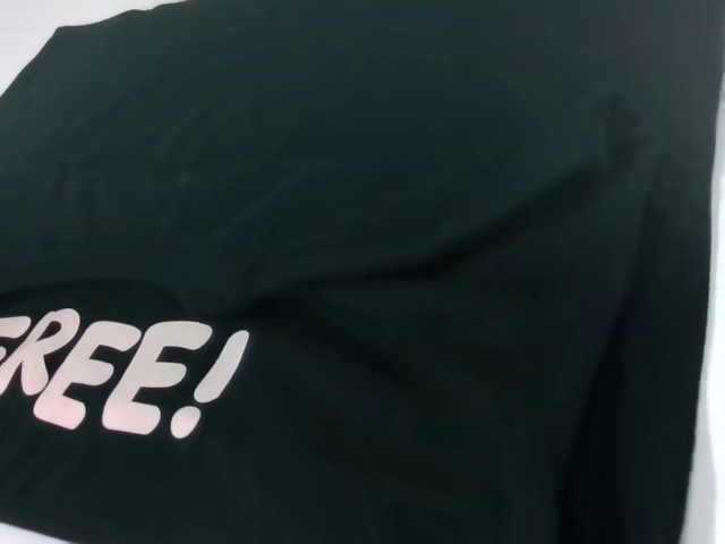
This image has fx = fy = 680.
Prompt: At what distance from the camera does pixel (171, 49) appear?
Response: 51.8 centimetres.

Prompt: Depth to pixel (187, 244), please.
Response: 35.9 centimetres.

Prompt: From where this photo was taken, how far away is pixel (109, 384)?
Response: 31.1 centimetres.

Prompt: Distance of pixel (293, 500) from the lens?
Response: 24.3 centimetres.

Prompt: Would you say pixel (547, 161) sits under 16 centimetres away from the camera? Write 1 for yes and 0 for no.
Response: 0

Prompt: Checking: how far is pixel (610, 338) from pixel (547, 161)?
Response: 9.6 centimetres.

